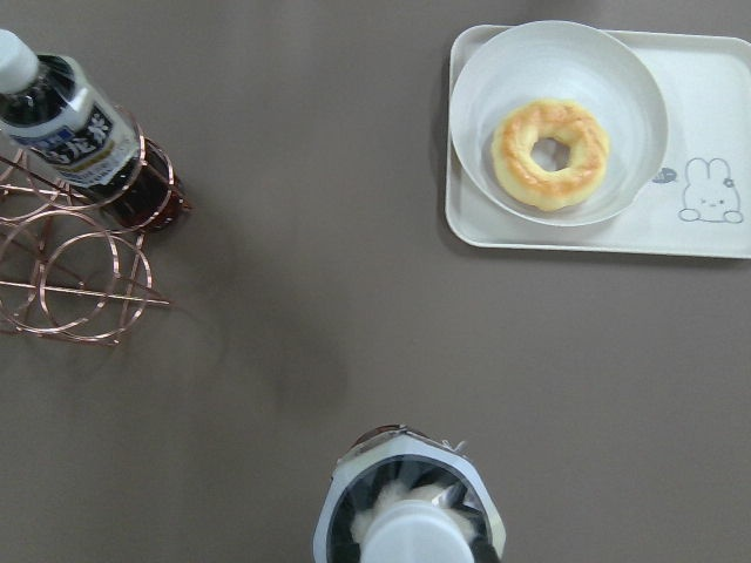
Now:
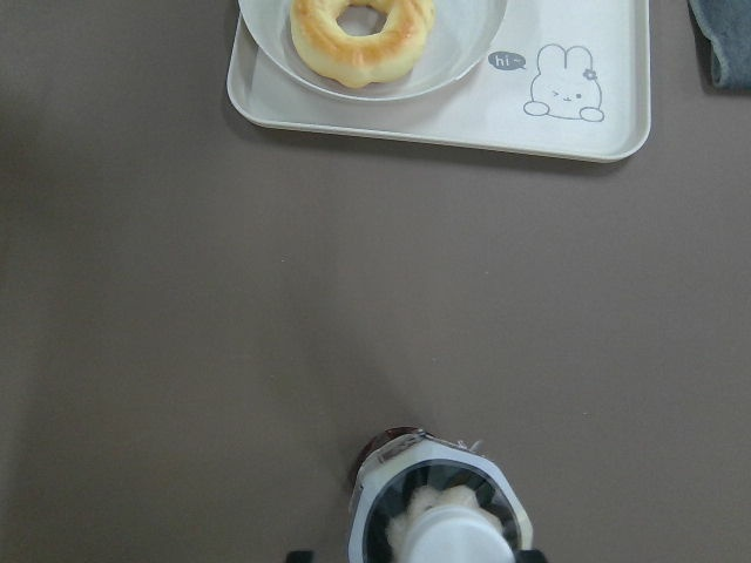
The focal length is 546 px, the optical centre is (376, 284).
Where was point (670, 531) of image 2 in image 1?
out of view
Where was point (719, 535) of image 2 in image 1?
out of view
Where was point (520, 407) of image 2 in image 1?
out of view
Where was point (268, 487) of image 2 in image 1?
[599, 529]
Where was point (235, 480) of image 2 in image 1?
[574, 527]
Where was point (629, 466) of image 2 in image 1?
out of view
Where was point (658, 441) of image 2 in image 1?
out of view
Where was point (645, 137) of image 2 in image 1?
out of view
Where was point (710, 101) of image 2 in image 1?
out of view
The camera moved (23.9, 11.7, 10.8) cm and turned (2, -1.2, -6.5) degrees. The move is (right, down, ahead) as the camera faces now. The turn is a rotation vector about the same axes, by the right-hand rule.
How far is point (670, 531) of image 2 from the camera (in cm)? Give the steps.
In image 1: out of view, so can't triangulate
Depth ≈ 33.7 cm
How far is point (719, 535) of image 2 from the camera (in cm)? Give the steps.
In image 1: out of view, so can't triangulate
Depth ≈ 33.7 cm
